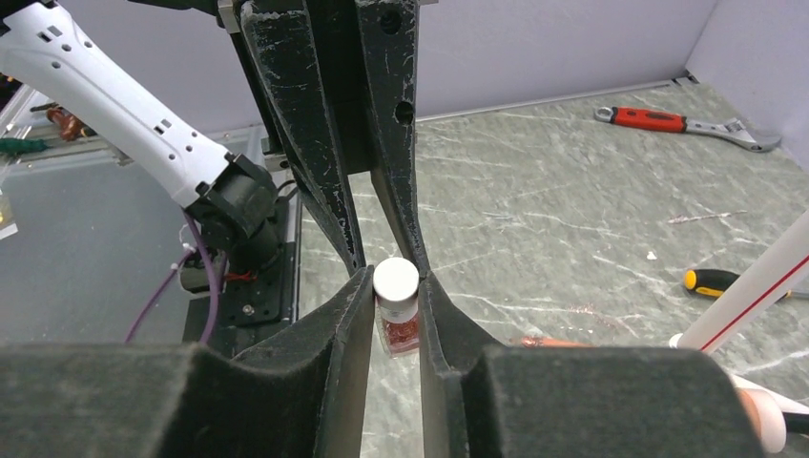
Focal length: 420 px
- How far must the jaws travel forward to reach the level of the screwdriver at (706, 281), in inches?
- I'd say 6.4 in.
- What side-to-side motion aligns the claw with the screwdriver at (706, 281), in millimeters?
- 326 mm to the right to line up with the screwdriver at (706, 281).
